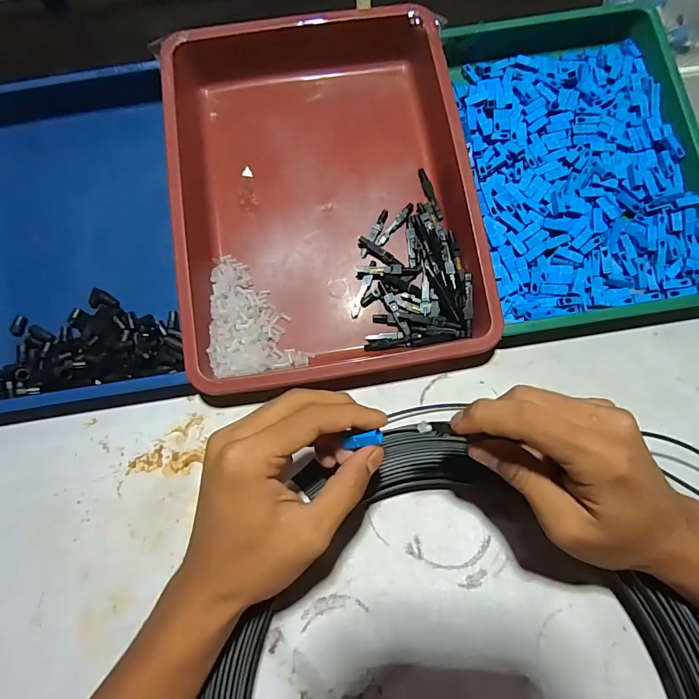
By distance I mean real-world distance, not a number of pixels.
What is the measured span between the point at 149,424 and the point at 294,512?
21.0cm

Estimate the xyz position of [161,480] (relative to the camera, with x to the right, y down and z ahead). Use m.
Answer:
(-0.149, 0.103, 0.343)

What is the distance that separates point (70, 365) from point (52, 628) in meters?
0.20

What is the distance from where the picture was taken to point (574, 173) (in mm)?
395

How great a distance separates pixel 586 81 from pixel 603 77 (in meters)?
0.02

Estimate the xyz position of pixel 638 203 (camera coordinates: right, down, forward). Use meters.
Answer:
(0.281, -0.143, 0.389)

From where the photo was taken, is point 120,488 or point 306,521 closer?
point 306,521

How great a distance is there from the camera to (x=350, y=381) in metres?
0.37

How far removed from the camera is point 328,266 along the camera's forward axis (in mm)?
407

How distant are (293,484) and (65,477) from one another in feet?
0.66

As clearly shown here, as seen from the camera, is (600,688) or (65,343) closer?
(600,688)

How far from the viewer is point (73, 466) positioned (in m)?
0.36

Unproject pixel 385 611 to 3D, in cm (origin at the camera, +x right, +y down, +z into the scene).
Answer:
(2.5, 17.3, 28.3)

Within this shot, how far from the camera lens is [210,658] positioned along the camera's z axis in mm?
222

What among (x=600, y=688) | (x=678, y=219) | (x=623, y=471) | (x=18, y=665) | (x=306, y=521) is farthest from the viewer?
(x=678, y=219)

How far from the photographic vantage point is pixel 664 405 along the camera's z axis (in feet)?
1.11

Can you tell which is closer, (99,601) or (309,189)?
(99,601)

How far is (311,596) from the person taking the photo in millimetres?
292

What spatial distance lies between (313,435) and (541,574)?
0.20m

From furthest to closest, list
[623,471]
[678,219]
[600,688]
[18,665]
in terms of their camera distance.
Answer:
1. [678,219]
2. [18,665]
3. [600,688]
4. [623,471]

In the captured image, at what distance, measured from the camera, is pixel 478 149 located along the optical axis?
39.6cm

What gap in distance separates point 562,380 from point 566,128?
254mm

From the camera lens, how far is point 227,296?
0.39m
